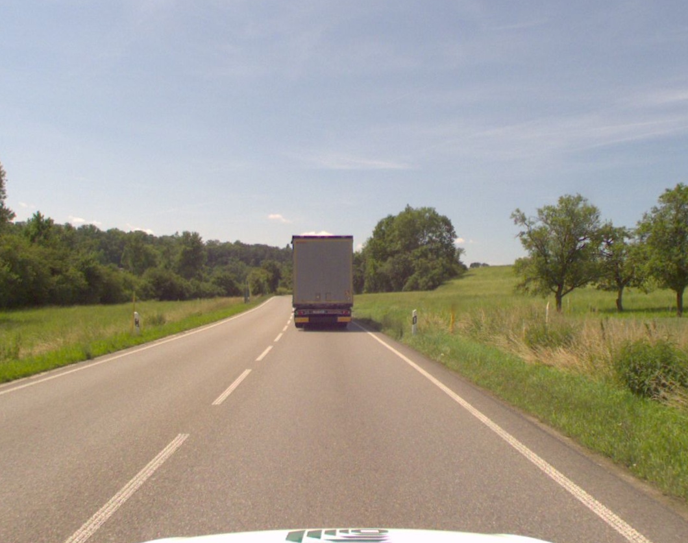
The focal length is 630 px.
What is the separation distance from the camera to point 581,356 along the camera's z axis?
10264 mm

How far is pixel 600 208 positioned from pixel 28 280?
51790 millimetres

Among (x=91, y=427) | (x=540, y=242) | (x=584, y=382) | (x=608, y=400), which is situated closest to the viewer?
(x=91, y=427)

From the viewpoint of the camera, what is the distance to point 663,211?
30.5m

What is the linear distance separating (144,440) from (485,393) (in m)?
5.19

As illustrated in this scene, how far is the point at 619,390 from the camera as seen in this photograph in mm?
8409

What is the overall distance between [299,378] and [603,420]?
232 inches

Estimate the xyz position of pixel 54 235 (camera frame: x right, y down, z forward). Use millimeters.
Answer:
(-35757, -4221, 76947)

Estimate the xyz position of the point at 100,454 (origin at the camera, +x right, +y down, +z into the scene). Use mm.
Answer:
(-2332, 1737, 5922)

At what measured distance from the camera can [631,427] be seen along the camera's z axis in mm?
6374

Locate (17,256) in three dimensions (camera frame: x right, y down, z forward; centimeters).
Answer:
(-3097, -135, 5900)

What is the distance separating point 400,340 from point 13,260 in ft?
167

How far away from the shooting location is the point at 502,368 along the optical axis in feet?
39.5

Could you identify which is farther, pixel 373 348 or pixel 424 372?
pixel 373 348

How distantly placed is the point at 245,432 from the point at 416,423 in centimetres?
201

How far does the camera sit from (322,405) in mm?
8586

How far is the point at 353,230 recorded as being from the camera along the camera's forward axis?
84.8 feet

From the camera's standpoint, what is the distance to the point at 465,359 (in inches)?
544

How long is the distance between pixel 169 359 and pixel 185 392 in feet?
17.2

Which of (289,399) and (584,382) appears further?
(584,382)

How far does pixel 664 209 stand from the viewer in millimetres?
30244

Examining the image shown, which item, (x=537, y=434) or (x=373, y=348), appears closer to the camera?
(x=537, y=434)

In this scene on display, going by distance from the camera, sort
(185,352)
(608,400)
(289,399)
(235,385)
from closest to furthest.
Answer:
(608,400)
(289,399)
(235,385)
(185,352)
